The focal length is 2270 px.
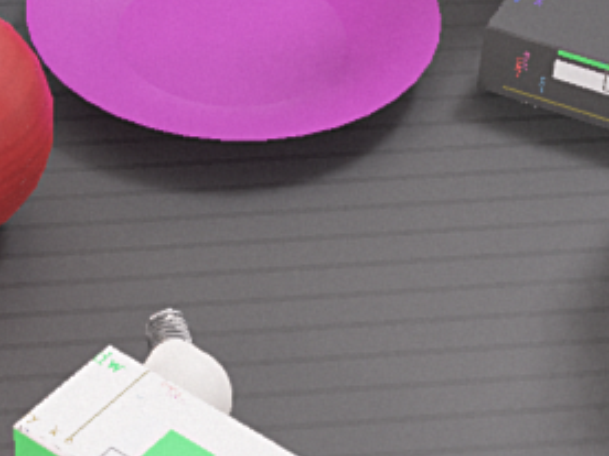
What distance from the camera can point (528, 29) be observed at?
2.640 feet

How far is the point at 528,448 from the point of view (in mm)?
693

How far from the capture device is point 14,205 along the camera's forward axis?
28.47 inches

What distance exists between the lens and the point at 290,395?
2.306ft

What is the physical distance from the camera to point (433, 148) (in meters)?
0.80
